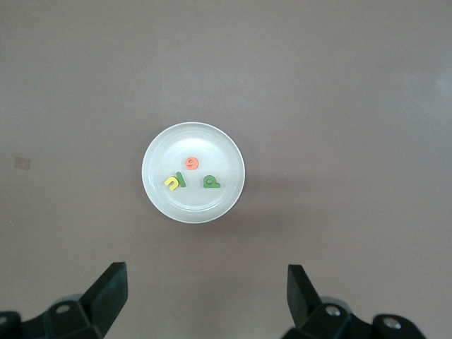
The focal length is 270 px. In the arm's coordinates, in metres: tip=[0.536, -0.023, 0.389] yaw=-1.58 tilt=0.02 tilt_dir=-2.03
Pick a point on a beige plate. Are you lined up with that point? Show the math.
Beige plate: at (194, 205)
Spot straight below the gripper: (217, 176)
Error right in the image ≈ -0.047 m
Error up in the image ≈ -0.057 m
Image right, in the arm's axes = (cos(yaw), sin(yaw)) = (cos(-1.58), sin(-1.58)) = (-0.009, -1.000)
Image up, in the arm's axes = (-sin(yaw), cos(yaw)) = (1.000, -0.009)
Move = error right * image right + error up * image up = -0.047 * (-0.009, -1.000) + (-0.057) * (1.000, -0.009) = (-0.057, 0.048) m
New position = tip + move = (0.536, -0.023) + (-0.057, 0.048) = (0.479, 0.025) m
Distance to move = sqrt((-0.057)^2 + 0.048^2) = 0.075 m
Lined up (within 0.02 m)? 0.075 >= 0.02, so no
